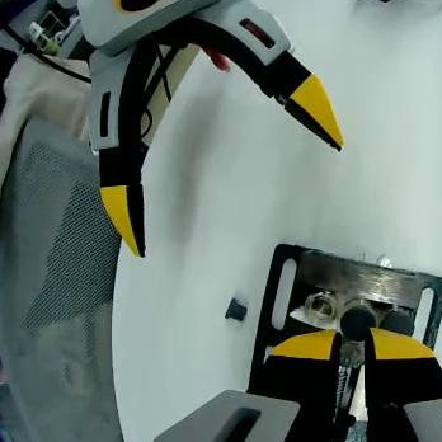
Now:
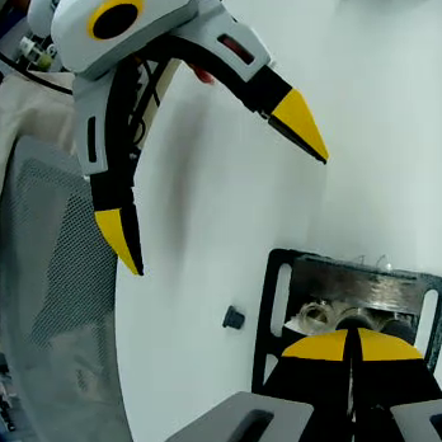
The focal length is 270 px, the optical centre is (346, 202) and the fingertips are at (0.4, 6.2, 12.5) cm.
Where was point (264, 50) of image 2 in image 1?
[285, 36]
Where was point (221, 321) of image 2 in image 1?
[223, 312]
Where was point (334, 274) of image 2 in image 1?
[339, 267]
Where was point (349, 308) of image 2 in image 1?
[352, 299]
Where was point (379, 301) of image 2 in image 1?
[380, 294]
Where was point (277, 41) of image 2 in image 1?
[295, 35]
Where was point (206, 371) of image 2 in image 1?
[203, 363]
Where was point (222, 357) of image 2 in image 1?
[221, 350]
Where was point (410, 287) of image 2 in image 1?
[410, 282]
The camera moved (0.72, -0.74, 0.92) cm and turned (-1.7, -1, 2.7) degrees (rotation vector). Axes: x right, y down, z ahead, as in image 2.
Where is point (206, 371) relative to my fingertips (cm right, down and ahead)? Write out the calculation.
In image 1: (203, 363)
Lens distortion: too large to triangulate
Estimated depth ≈ 17.7 cm
Right of the camera ≈ -12.2 cm
Down from the camera ≈ 14.7 cm
Offset = (right, down, depth) - fingertips = (-12.2, 14.7, 17.7) - (0.4, 6.2, 12.5) = (-12.6, 8.5, 5.2) cm
Between the fingers? no
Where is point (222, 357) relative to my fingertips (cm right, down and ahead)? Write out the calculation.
In image 1: (221, 350)
Lens distortion: too large to triangulate
Estimated depth ≈ 17.9 cm
Right of the camera ≈ -10.3 cm
Down from the camera ≈ 12.8 cm
Offset = (right, down, depth) - fingertips = (-10.3, 12.8, 17.9) - (0.4, 6.2, 12.5) = (-10.7, 6.6, 5.4) cm
Between the fingers? no
